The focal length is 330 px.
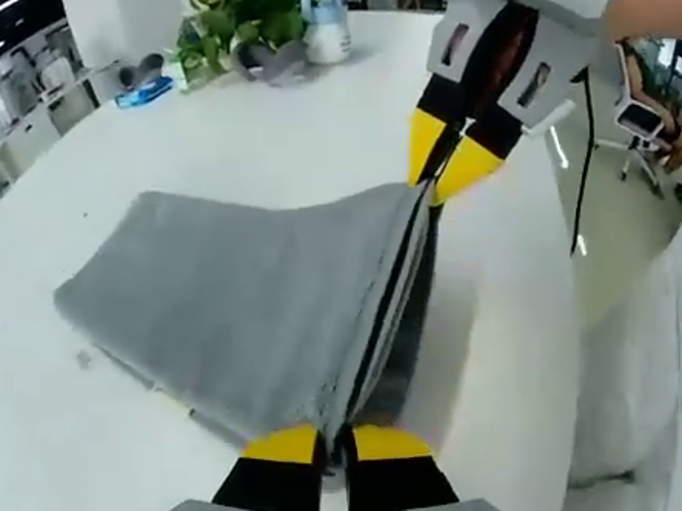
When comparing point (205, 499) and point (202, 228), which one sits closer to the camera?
point (205, 499)

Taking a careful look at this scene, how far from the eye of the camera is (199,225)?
11.69 inches

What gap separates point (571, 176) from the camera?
5.538ft

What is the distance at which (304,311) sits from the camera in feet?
0.75

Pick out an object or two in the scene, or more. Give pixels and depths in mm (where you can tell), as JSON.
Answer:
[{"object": "round white table", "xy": [53, 428]}, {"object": "grey rectangular towel", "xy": [253, 303], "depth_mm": 237}]

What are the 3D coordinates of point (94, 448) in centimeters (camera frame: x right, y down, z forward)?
(-19.8, 14.8, 16.8)

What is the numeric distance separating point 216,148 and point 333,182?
20.0 cm

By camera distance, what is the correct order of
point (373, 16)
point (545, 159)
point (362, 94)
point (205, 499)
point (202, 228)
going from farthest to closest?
point (373, 16) > point (362, 94) > point (545, 159) > point (202, 228) > point (205, 499)

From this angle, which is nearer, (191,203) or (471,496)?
(471,496)

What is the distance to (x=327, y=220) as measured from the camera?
28.0 cm

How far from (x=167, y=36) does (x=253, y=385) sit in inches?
141.77

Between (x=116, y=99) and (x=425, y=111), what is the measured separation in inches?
36.12

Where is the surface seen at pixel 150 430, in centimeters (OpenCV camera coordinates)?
(-14.1, 12.4, 18.2)

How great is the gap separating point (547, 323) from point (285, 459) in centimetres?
22.4

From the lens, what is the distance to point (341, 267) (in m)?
0.24

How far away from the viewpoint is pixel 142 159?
1.439 feet

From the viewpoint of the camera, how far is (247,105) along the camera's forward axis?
0.52m

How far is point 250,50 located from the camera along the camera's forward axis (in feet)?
1.91
